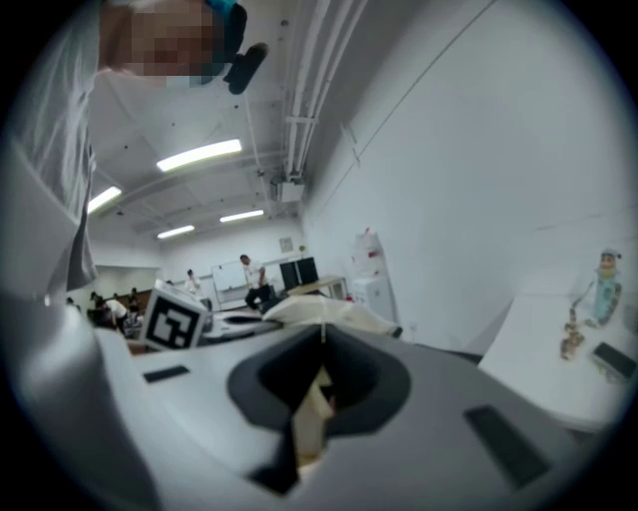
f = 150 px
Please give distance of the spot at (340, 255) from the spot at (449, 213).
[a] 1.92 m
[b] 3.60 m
[a]

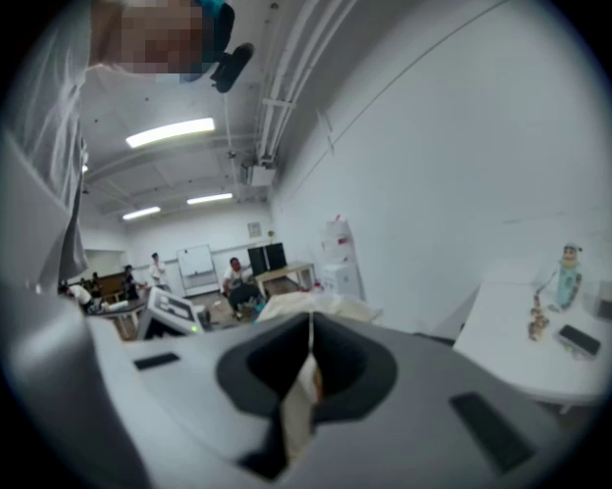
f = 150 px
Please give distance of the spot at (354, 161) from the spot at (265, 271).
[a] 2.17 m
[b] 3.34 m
[a]

